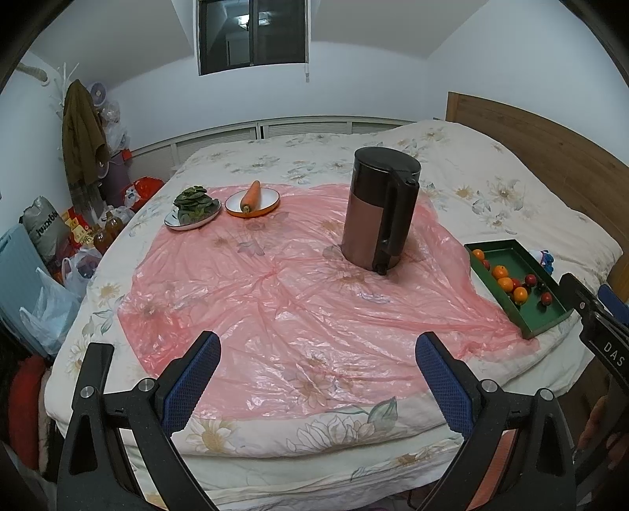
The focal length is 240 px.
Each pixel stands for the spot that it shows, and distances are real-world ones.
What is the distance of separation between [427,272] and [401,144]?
38.91 inches

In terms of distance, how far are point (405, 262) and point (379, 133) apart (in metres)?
1.264

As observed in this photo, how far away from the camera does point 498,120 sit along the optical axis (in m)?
1.034

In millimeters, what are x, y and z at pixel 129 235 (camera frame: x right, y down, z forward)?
(-632, -101, 638)

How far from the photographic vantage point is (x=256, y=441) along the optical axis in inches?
9.38

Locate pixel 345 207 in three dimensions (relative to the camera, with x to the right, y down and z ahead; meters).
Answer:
(0.087, -0.170, 0.694)

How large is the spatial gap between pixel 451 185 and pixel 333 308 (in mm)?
788

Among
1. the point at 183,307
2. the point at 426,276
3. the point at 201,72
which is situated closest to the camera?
the point at 183,307

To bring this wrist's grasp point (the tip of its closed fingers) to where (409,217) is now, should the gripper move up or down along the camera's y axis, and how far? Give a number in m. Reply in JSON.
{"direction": "up", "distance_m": 0.112}

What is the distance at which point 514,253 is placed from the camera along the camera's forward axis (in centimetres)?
53.8

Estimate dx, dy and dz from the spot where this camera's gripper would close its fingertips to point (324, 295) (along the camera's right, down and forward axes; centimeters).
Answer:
(1.6, 2.0, 30.2)

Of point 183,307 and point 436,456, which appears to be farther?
point 183,307

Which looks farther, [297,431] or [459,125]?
[459,125]

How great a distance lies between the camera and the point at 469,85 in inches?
46.67

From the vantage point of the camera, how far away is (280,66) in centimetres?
149.7

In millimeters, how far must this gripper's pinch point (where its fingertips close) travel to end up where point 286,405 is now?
210

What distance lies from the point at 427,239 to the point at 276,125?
187.8 cm

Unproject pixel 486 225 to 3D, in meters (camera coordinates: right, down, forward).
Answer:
(0.564, -0.129, 0.645)

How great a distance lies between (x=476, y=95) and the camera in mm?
1164

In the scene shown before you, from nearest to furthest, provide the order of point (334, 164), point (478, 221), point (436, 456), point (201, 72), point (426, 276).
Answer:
point (436, 456)
point (426, 276)
point (478, 221)
point (334, 164)
point (201, 72)

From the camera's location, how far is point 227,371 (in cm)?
31.2

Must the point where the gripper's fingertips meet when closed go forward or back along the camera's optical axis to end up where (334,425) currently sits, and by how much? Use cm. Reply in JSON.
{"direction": "forward", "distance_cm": 12.3}

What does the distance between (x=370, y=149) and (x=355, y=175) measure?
0.070m

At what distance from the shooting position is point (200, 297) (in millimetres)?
434

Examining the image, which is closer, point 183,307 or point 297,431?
point 297,431

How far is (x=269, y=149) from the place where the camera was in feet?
4.088

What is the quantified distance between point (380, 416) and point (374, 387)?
0.140ft
